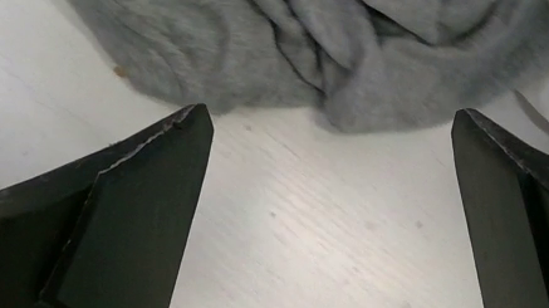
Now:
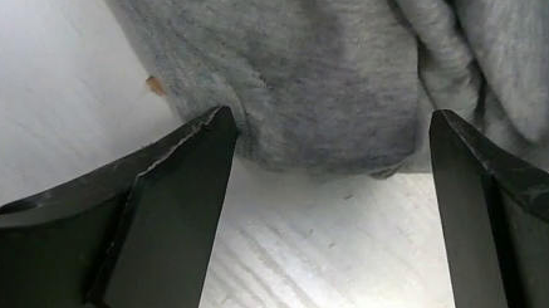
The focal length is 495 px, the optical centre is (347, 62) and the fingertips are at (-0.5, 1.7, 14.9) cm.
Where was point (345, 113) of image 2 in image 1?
[236, 61]
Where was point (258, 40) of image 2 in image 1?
[172, 23]
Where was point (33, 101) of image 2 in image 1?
[46, 88]
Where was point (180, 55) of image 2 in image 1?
[127, 40]
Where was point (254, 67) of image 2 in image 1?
[173, 42]
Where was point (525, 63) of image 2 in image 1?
[331, 23]
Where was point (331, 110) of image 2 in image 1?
[227, 60]
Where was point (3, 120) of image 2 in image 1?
[29, 101]
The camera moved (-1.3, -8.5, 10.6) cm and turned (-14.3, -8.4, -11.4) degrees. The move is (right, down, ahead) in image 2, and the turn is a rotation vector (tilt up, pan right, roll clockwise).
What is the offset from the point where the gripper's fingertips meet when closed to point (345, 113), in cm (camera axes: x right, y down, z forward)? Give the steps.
Same point in image 1: (236, 61)
Lens distortion: small
Without the rotation = (236, 61) rotated by (14.3, 8.4, 11.4) degrees = (322, -79)
Shift in y = -79 - 113 = -192 px
Pixels from centre = -79 - 62 = -141 px
Depth = (focal length * move down - pixels from centre * move ahead) / shift = (495 * (-8.5) - (-141) * 10.6) / (-192) = (-4207.5 - (-1494.6)) / (-192) = -2712.9 / (-192) = 14.1 cm
Right of the camera = (x - centre x) * depth / focal length = (345 - 347) * 14.1 / 495 = -0.1 cm
Down from the camera = (y - centre y) * depth / focal length = (113 - 62) * 14.1 / 495 = 1.5 cm
From the fingertips = (right, down, depth) - fingertips = (-0.1, 1.5, 14.1) - (-0.5, 1.7, 14.9) = (0.4, -0.2, -0.8) cm
Between the fingers? yes
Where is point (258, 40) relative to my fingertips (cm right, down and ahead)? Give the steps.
Same point in image 1: (172, 23)
Lens distortion: small
Without the rotation = (172, 23) rotated by (14.3, 8.4, 11.4) degrees = (266, -130)
Shift in y = -130 - 40 = -170 px
Pixels from centre = -130 - 62 = -192 px
Depth = (focal length * move down - pixels from centre * move ahead) / shift = (495 * (-8.5) - (-192) * 10.6) / (-170) = (-4207.5 - (-2035.2)) / (-170) = -2172.3 / (-170) = 12.8 cm
Right of the camera = (x - centre x) * depth / focal length = (258 - 347) * 12.8 / 495 = -2.3 cm
Down from the camera = (y - centre y) * depth / focal length = (40 - 62) * 12.8 / 495 = -0.6 cm
From the fingertips = (right, down, depth) - fingertips = (-2.3, -0.6, 12.8) - (-0.5, 1.7, 14.9) = (-1.8, -2.3, -2.1) cm
Between the fingers? no
